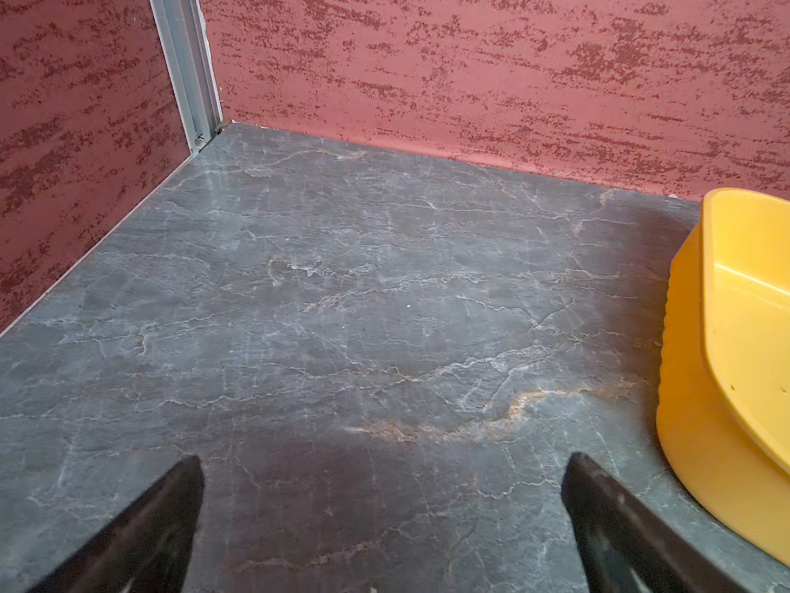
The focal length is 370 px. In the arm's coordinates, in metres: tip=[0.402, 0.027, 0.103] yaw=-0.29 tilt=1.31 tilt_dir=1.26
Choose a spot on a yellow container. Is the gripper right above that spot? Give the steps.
Yellow container: pixel (781, 412)
Spot straight below the gripper: (360, 569)
Gap right in the picture ≈ 0.253 m
Gap up in the picture ≈ 0.071 m
Picture right, in the arm's axes = (cos(yaw), sin(yaw)) = (cos(-0.29), sin(-0.29)) = (0.958, -0.286)
Picture up, in the arm's axes = (-sin(yaw), cos(yaw)) = (0.286, 0.958)
Move = gap right × picture right + gap up × picture up = 0.253 × (0.958, -0.286) + 0.071 × (0.286, 0.958) = (0.263, -0.004) m
Target = tip + move = (0.402, 0.027) + (0.263, -0.004) = (0.665, 0.023) m
Distance to move = √(0.263² + (-0.004)²) = 0.263 m
Lined up (within 0.02 m)? 0.263 ≥ 0.02, so no
